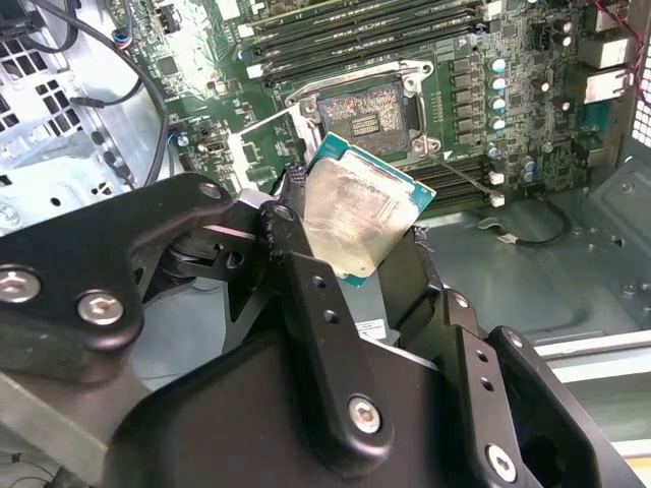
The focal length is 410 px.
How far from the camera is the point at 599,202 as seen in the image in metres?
0.26

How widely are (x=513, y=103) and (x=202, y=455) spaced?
0.30m

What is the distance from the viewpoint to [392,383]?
79mm

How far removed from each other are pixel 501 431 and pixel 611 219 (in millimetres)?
233

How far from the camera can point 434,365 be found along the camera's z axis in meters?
0.09

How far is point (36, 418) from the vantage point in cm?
5.5

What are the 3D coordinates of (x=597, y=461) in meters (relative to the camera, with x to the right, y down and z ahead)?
(0.054, 0.043, 0.079)

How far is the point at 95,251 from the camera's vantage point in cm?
6.9

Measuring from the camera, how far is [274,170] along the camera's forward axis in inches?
12.36

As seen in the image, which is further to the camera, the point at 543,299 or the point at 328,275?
the point at 543,299

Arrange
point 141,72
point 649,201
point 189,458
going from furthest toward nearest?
point 141,72
point 649,201
point 189,458

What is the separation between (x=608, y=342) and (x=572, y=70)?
0.571ft

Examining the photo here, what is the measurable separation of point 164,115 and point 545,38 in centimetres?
25.3

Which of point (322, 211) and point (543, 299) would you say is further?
point (543, 299)

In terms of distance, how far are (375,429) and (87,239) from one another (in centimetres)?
5.8

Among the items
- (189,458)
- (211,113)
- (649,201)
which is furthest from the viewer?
(211,113)

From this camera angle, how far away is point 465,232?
0.32 metres

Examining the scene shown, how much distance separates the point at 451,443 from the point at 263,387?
0.04 meters

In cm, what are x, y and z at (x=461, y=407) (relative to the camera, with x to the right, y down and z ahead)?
(2.7, 3.2, 7.7)

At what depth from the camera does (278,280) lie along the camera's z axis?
8.9 centimetres

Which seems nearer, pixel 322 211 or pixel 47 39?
pixel 322 211

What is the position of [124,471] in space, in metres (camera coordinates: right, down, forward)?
(-0.025, 0.029, 0.050)

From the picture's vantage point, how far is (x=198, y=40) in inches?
10.27
